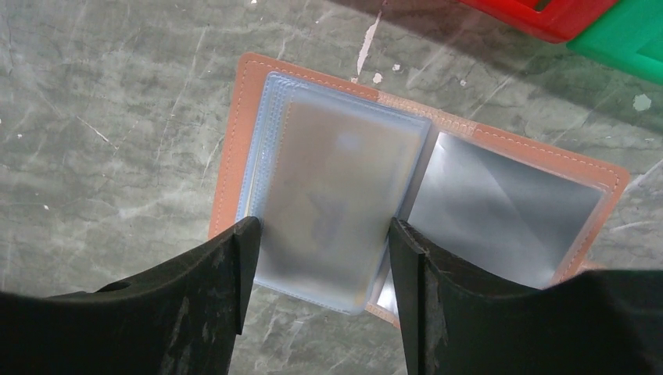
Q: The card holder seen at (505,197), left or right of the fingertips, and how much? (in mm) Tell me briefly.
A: Probably 77 millimeters right.
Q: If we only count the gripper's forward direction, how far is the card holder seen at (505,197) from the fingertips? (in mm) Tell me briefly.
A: Roughly 8 millimeters.
